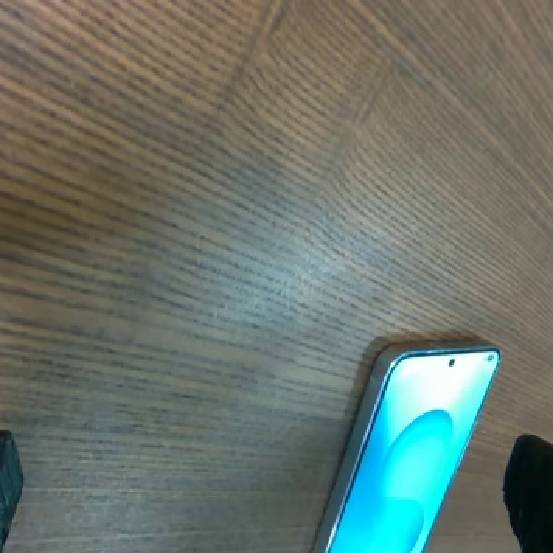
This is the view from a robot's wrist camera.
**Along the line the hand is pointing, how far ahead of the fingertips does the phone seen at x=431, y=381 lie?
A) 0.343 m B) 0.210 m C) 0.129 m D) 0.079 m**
D) 0.079 m

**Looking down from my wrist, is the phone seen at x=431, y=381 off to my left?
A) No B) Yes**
A) No

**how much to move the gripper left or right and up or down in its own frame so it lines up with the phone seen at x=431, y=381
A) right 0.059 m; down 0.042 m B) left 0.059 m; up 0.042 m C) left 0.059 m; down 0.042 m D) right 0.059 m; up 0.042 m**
A) right 0.059 m; down 0.042 m

